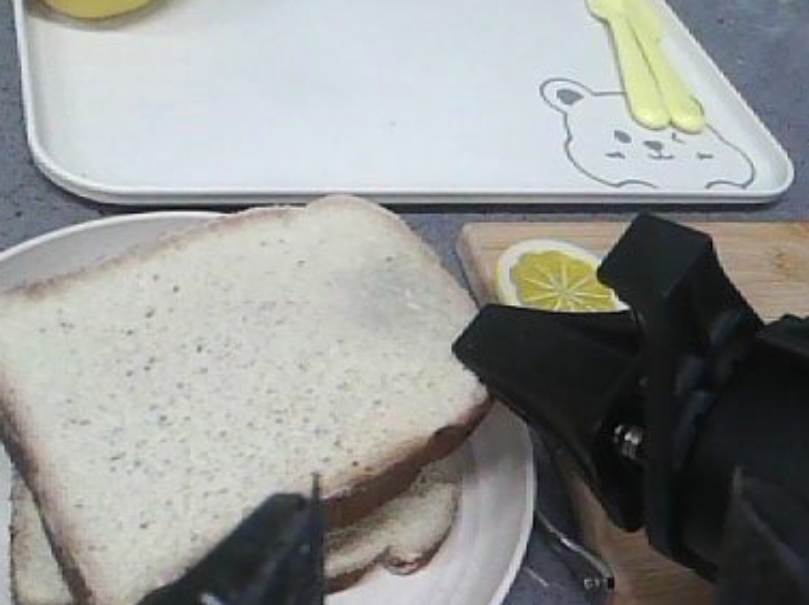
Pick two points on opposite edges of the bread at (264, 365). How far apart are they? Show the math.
Actual size ≈ 14.1 cm
Endpoints: (19, 471), (457, 283)
Size in the image = √((457 - 19)² + (471 - 283)²) = 477 px
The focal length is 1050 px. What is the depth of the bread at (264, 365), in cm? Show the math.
Distance = focal length · actual size / size in the image = 1050 · 14.1 / 477 = 31.0 cm
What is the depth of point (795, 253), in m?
0.505
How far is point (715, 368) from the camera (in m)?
0.253
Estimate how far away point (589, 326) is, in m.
0.308
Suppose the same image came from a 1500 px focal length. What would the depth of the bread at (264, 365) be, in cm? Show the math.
Distance = focal length · actual size / size in the image = 1500 · 14.1 / 477 = 44.3 cm
